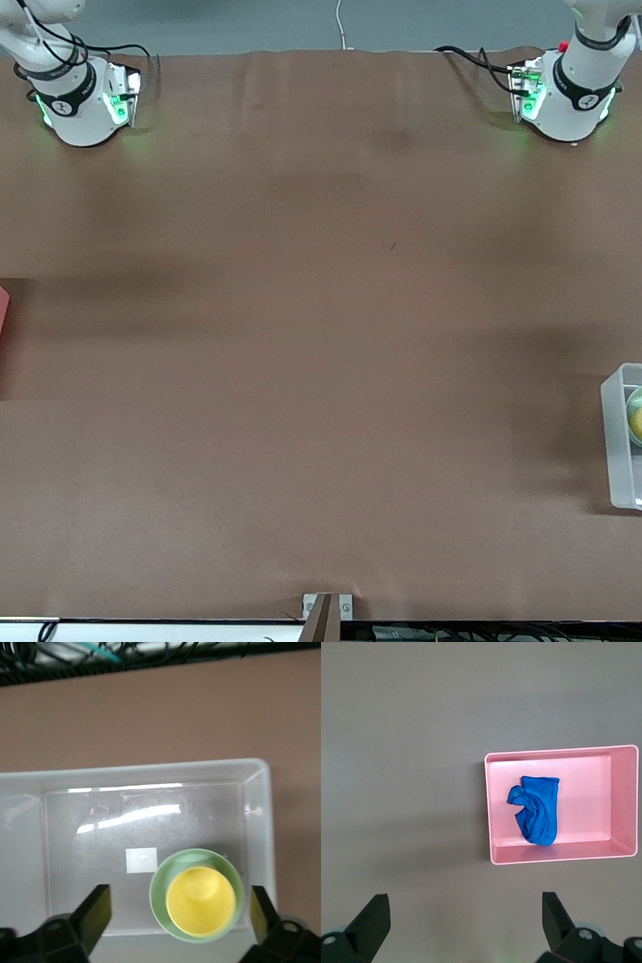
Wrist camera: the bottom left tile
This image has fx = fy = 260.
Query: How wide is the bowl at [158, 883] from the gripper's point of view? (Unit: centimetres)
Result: About 11.8 centimetres.
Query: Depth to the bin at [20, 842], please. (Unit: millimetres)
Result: That's 338 millimetres.
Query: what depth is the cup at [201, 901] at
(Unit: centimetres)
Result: 32.1 centimetres or so.
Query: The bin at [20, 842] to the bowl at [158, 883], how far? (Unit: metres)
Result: ~0.190 metres
